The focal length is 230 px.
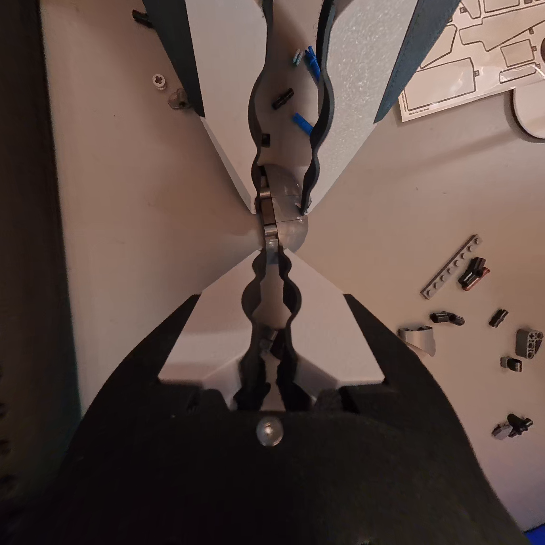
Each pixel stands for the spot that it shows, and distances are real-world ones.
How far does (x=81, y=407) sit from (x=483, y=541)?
0.204m

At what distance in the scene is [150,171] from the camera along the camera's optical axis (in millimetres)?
149

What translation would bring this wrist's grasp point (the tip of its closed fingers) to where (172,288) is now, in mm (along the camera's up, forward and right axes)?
(-26, 3, -69)

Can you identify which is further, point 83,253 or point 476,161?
point 476,161

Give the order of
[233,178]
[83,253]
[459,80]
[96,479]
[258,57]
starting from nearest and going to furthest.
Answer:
[96,479]
[258,57]
[233,178]
[83,253]
[459,80]

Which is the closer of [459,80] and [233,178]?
[233,178]

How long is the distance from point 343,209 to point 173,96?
0.135m

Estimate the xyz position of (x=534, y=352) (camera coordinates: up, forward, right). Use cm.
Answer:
(-6.6, 18.9, 21.7)

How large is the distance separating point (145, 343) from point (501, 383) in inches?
10.86

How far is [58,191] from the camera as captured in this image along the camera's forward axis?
0.470 feet

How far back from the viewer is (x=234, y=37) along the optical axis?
75 millimetres

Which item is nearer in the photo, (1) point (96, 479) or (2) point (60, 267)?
(1) point (96, 479)

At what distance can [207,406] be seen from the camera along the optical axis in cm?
5.7

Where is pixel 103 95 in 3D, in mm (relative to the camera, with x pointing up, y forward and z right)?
(111, 143, -106)

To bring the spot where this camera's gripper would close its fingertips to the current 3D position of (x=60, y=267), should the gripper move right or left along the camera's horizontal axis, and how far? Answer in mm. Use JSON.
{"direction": "left", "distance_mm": 133}

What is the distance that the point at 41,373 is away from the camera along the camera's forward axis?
0.133m

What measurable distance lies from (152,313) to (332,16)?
17.0 centimetres

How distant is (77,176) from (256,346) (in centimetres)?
16.0

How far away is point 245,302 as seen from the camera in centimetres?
9.1

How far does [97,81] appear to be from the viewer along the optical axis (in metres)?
0.142

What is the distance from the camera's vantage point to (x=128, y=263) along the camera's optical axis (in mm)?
151

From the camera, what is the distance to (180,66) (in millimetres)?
81

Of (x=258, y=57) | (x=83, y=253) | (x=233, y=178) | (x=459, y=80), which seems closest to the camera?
(x=258, y=57)

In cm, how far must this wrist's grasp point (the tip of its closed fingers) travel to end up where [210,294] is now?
6.8

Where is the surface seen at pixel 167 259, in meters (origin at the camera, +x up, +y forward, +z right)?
(0.009, 0.154, -0.071)

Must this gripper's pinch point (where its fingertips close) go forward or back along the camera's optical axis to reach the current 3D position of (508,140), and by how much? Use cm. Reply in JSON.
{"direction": "forward", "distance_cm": 2.9}

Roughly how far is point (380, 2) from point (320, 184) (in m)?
0.065
